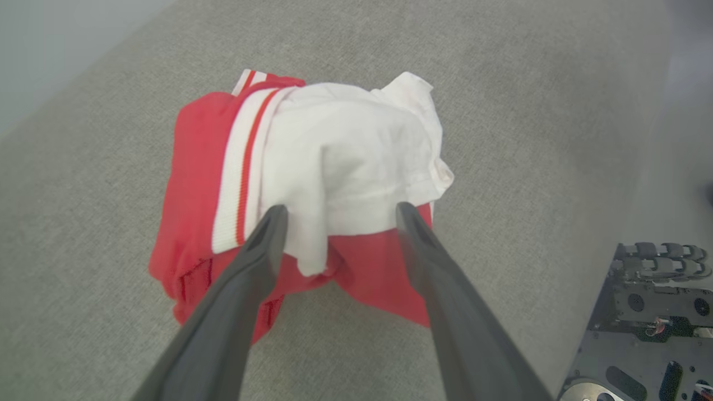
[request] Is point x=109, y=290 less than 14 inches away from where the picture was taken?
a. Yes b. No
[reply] a
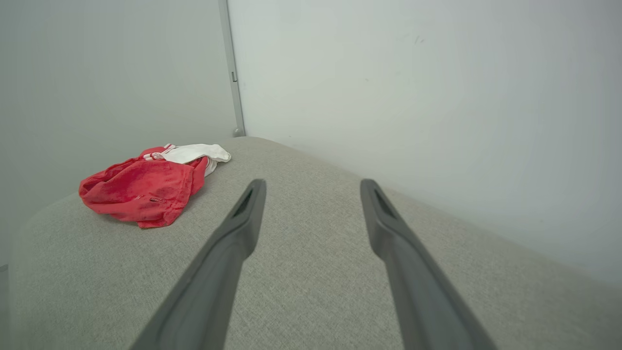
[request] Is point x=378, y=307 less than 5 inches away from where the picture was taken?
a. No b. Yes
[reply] a
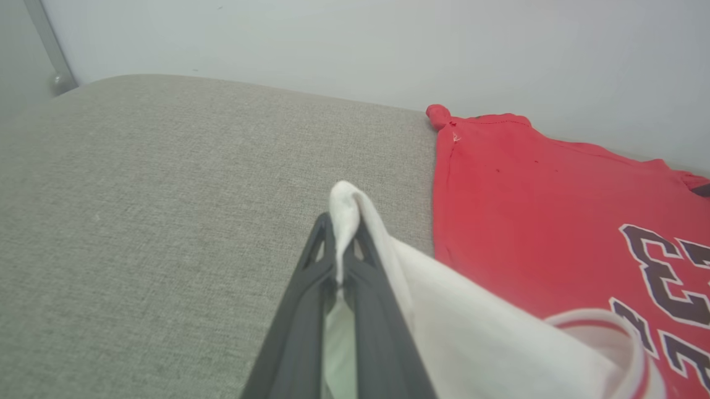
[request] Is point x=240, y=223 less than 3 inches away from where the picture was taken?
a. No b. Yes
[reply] a
